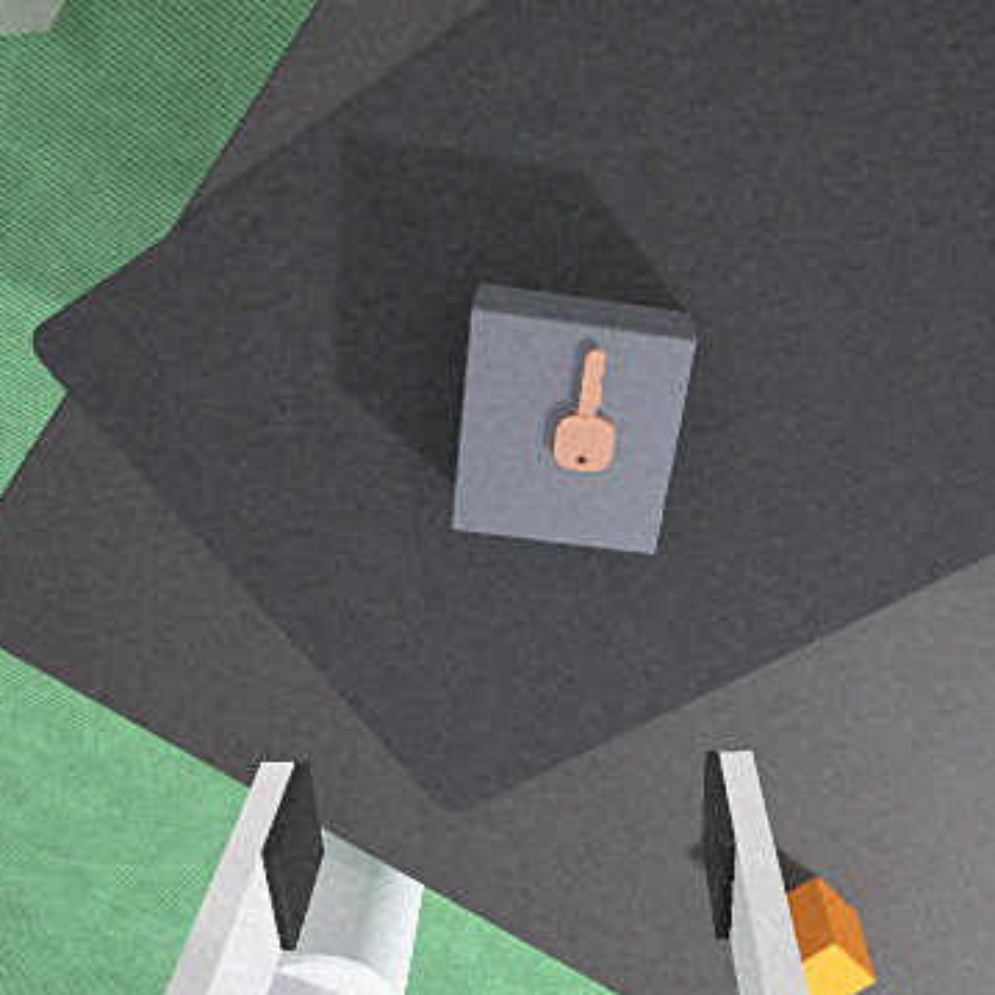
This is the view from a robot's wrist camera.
Query: Which is closer to the end-of-arm tool, the box at [544, 389] or the block at [830, 943]?
Result: box
Query: Align with the key: left or right?
Result: right
Query: How far forward along the gripper's pointing direction does the key sit relative to the gripper's fingertips in millimetres?
Result: 248
